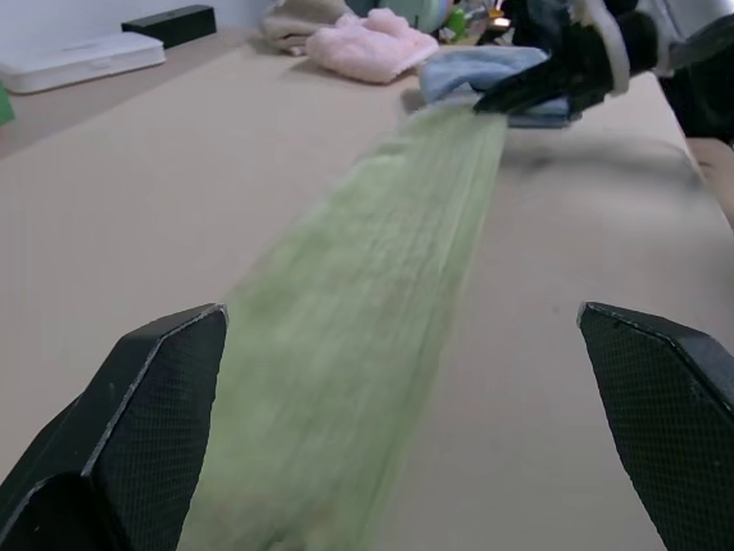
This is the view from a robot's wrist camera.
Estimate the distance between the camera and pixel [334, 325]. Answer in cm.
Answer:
24.9
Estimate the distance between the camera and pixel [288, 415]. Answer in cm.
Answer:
20.6
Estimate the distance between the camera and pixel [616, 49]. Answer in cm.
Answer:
36.1
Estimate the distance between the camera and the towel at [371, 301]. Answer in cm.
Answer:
26.4
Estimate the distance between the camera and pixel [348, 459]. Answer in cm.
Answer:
19.4
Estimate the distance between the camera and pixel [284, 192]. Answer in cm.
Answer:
38.1
